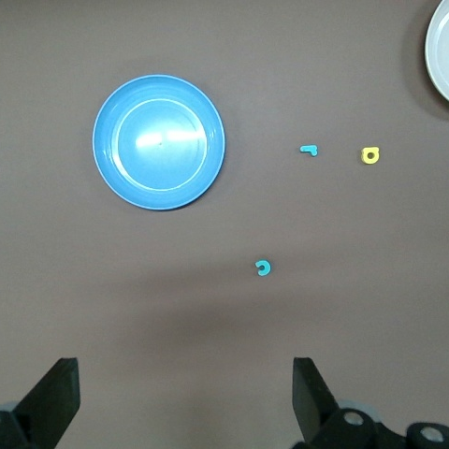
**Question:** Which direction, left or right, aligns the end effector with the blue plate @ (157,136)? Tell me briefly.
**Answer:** In the photo, the blue plate @ (157,136) is found to the left of the gripper.

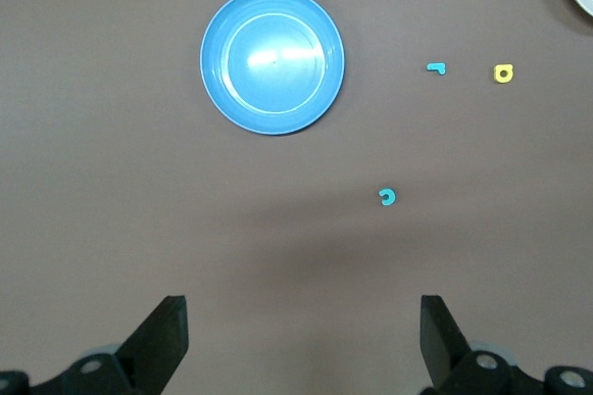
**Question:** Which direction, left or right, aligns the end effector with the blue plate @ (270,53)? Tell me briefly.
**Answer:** In the photo, the blue plate @ (270,53) is found to the left of the gripper.

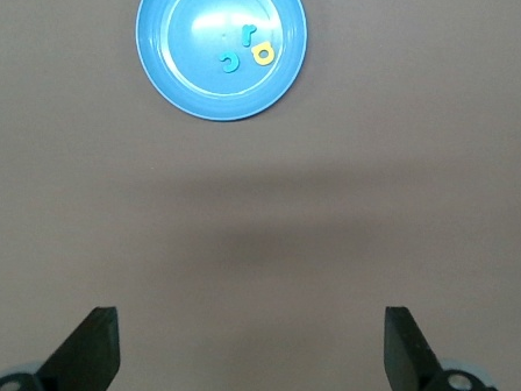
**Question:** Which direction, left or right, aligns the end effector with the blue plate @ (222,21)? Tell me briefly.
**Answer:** In the photo, the blue plate @ (222,21) is found to the left of the gripper.

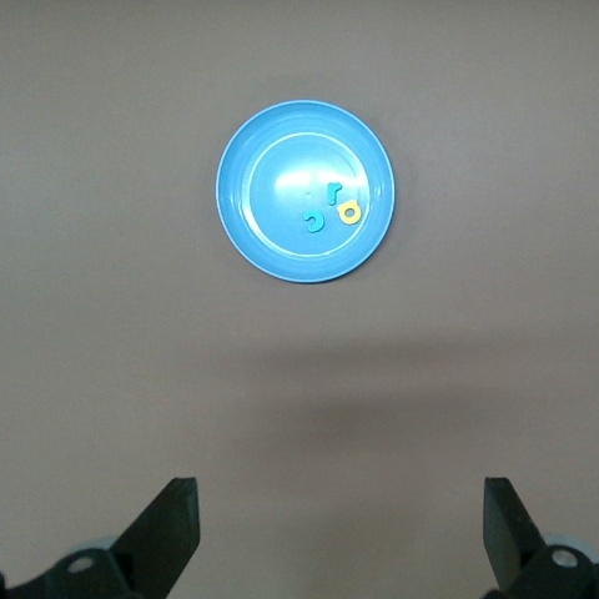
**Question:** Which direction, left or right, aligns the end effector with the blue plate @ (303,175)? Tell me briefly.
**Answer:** In the photo, the blue plate @ (303,175) is found to the left of the gripper.

